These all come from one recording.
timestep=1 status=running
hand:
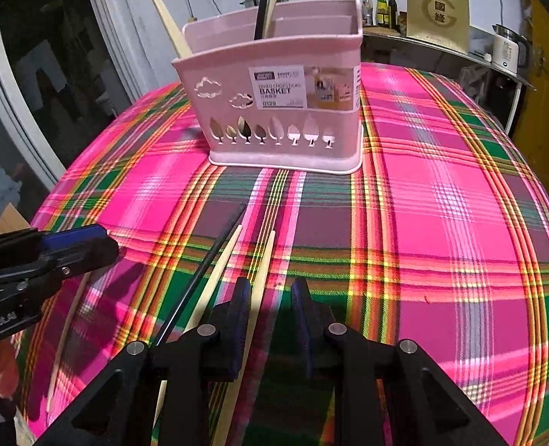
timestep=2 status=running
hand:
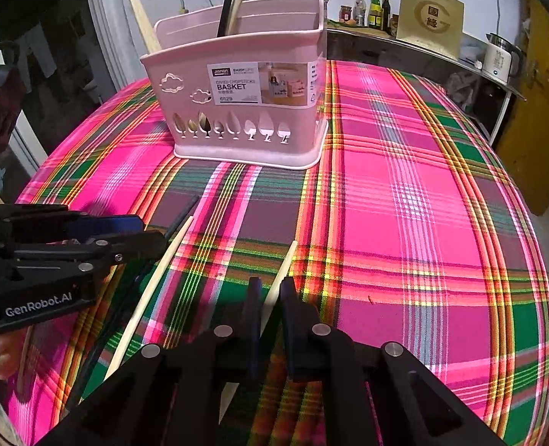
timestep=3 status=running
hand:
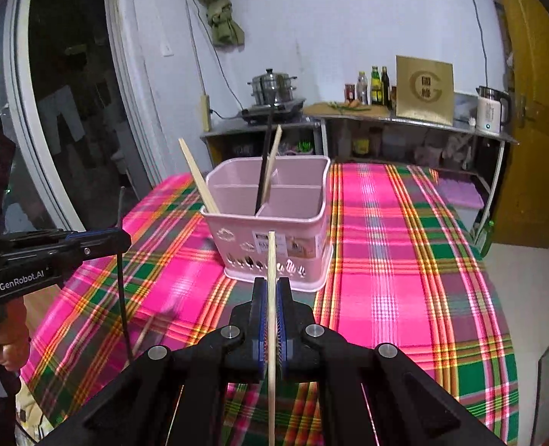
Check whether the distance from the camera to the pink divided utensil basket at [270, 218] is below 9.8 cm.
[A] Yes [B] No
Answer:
B
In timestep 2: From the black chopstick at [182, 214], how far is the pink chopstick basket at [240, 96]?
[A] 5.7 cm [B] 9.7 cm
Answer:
B
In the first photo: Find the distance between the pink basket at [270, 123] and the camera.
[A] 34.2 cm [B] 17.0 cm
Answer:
B
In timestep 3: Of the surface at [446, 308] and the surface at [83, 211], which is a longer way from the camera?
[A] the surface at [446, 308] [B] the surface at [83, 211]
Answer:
B
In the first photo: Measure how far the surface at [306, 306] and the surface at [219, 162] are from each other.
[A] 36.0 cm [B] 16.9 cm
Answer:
B
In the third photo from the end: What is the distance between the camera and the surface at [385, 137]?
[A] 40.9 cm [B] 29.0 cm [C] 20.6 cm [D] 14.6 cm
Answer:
C
